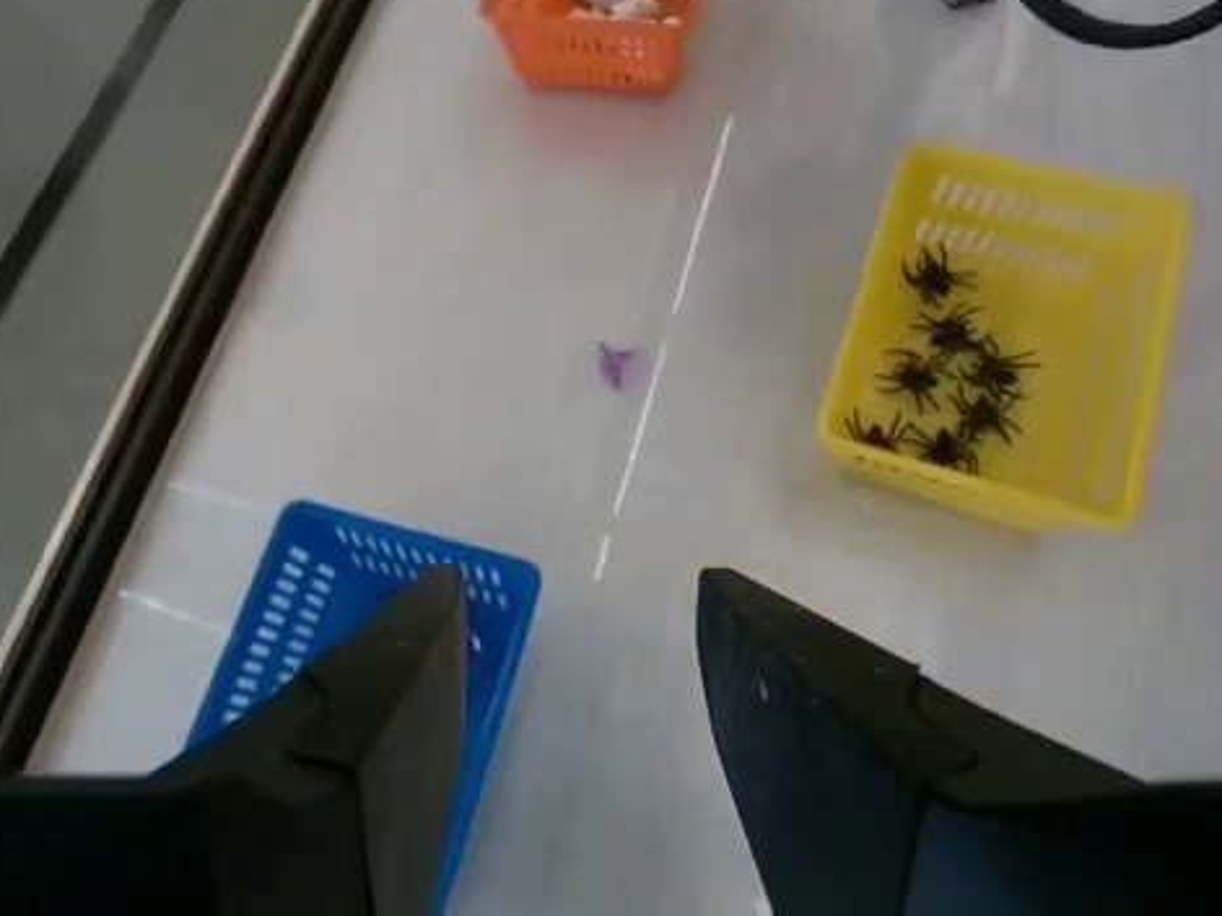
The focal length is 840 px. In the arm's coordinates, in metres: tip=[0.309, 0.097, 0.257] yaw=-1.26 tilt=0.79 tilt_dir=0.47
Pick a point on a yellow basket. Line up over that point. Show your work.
Yellow basket: pixel (1124, 242)
Where the gripper would land: (637, 765)
Error right in the picture ≈ 0.219 m
Error up in the picture ≈ 0.203 m
Picture right, in the arm's axes = (cos(yaw), sin(yaw)) = (cos(-1.26), sin(-1.26)) = (0.306, -0.952)
Picture up, in the arm's axes = (-sin(yaw), cos(yaw)) = (0.952, 0.306)
Move = error right × picture right + error up × picture up = 0.219 × (0.306, -0.952) + 0.203 × (0.952, 0.306) = (0.260, -0.146) m
Target = tip + move = (0.309, 0.097) + (0.260, -0.146) = (0.569, -0.049) m
Distance to move = √(0.260² + (-0.146)²) = 0.298 m
Lined up before moving (within 0.02 m)? 0.298 ≥ 0.02, so no
